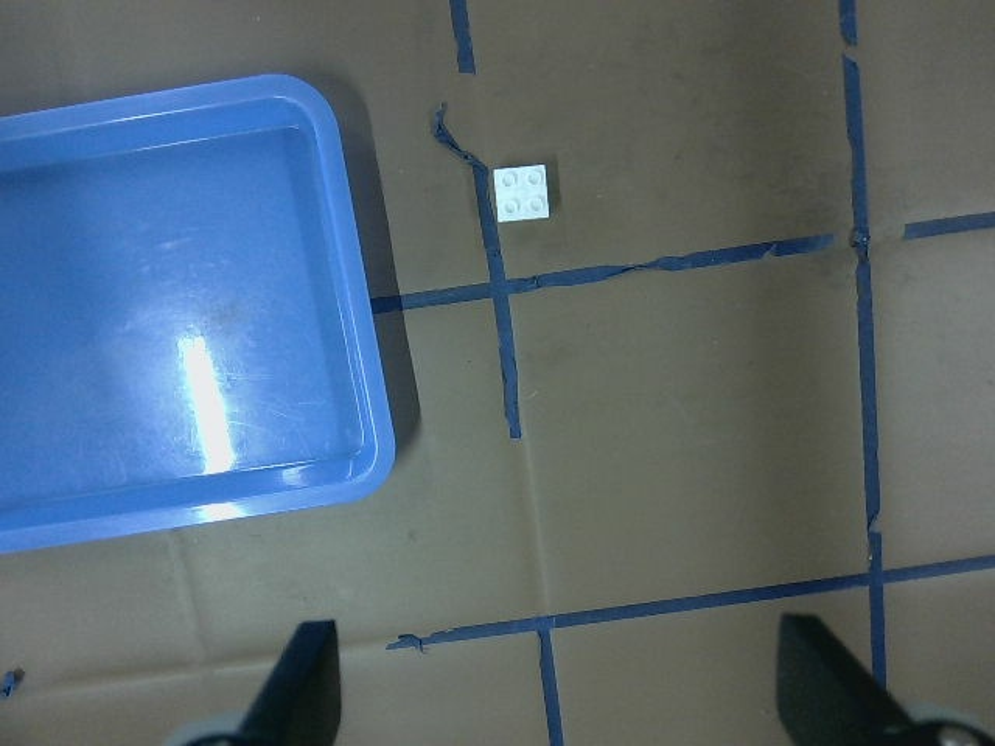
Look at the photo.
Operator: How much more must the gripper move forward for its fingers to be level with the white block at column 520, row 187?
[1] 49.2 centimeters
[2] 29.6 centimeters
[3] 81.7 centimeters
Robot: 2
